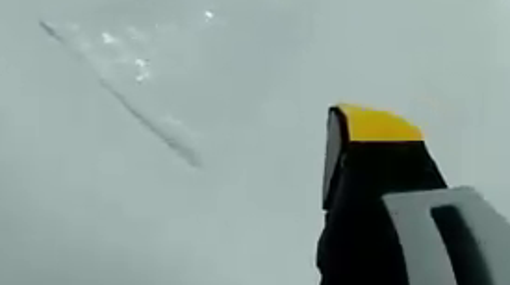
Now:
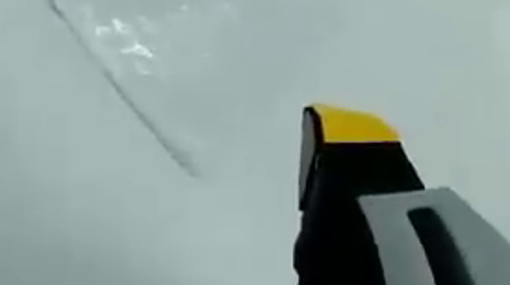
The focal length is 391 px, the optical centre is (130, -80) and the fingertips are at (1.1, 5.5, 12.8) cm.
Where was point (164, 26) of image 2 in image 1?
[152, 36]
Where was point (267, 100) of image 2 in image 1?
[260, 95]
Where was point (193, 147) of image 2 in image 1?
[194, 143]
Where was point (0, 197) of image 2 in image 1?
[0, 205]
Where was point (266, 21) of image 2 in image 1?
[248, 23]
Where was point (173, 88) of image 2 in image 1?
[167, 90]
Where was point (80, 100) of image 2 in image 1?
[80, 108]
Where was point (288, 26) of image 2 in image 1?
[270, 26]
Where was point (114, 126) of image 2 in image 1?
[115, 129]
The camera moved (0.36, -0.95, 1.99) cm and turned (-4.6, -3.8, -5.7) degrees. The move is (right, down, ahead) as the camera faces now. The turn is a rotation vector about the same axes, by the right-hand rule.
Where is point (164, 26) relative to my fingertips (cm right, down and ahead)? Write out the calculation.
Match in image 1: (152, 36)
Lens distortion: small
Corrected for the turn = (152, 36) rotated by (4.6, 3.8, 5.7) degrees = (167, 6)
Disparity in y = 6 - 26 = -20 px
Pixels from centre = 6 - (-80) = 86 px
Depth = (focal length * move down - pixels from centre * move ahead) / disparity = (391 * (-0.95) - 86 * 1.99) / (-20) = (-371.45 - 171.14) / (-20) = -542.59 / (-20) = 27.1 cm
Right of the camera: about 2.4 cm
Down from the camera: about 7.6 cm
From the fingertips = (right, down, depth) - fingertips = (2.4, 7.6, 27.1) - (1.1, 5.5, 12.8) = (1.3, 2.1, 14.3) cm
Is that point where the fingertips would close? no
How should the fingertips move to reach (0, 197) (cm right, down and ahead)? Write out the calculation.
Match in image 1: (0, 205)
Lens distortion: large, but it mostly cancels out here
Corrected for the turn = (0, 205) rotated by (4.6, 3.8, 5.7) degrees = (10, 143)
Disparity in y = 143 - 197 = -54 px
Pixels from centre = 143 - (-80) = 223 px
Depth = (focal length * move down - pixels from centre * move ahead) / disparity = (391 * (-0.95) - 223 * 1.99) / (-54) = (-371.45 - 443.77) / (-54) = -815.22 / (-54) = 15.1 cm
Right of the camera: about -6.4 cm
Down from the camera: about 13.8 cm
From the fingertips = (right, down, depth) - fingertips = (-6.4, 13.8, 15.1) - (1.1, 5.5, 12.8) = (-7.5, 8.3, 2.3) cm
Is that point where the fingertips would close? no
